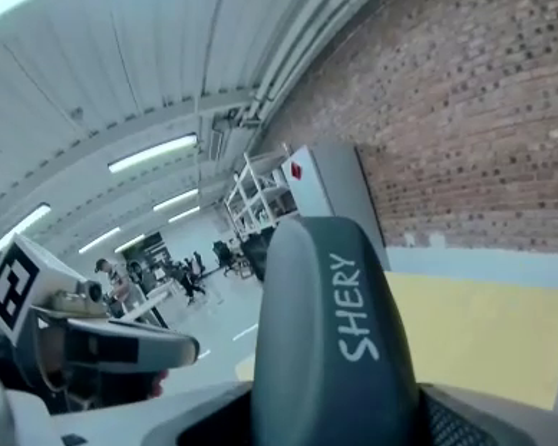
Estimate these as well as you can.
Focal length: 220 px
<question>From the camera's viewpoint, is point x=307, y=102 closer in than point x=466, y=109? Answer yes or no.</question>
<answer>no</answer>
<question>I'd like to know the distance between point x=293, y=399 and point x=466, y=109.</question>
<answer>~174.3 centimetres</answer>
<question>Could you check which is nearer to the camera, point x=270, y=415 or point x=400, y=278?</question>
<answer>point x=270, y=415</answer>
